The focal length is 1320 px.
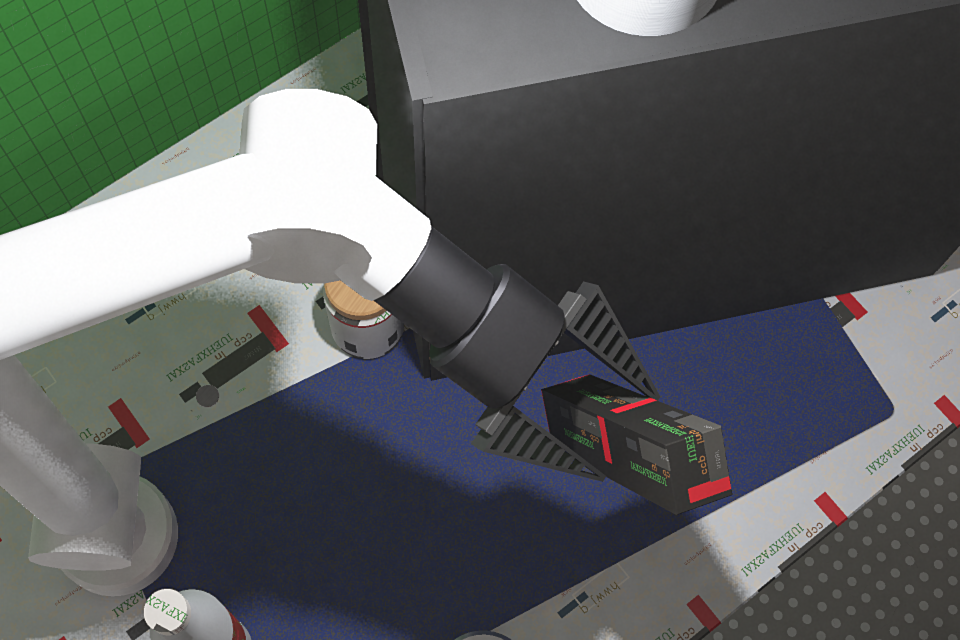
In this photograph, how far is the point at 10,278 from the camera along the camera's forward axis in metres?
0.669

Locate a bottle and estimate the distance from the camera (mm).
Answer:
(190, 617), 938 mm

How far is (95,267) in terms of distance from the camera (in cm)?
68.6

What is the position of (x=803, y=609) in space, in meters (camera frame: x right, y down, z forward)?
(0.462, 0.413, 1.877)

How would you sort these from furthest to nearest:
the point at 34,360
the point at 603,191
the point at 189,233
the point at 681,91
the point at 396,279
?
the point at 34,360
the point at 603,191
the point at 681,91
the point at 396,279
the point at 189,233

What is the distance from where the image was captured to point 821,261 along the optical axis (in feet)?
3.843

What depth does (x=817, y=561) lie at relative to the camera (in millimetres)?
1903

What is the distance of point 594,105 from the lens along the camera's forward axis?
807mm

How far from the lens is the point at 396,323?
1191 mm

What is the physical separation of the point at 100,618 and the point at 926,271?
2.724 ft

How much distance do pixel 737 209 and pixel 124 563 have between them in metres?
0.560

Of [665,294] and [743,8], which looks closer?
[743,8]

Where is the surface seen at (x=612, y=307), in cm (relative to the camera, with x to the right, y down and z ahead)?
(11.7, -1.1, 115.7)

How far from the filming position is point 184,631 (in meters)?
0.943

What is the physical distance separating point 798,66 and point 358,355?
0.545 meters

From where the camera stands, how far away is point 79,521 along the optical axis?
38.64 inches

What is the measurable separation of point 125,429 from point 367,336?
0.244 metres

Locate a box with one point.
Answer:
[640, 442]

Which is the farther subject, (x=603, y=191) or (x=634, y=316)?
(x=634, y=316)
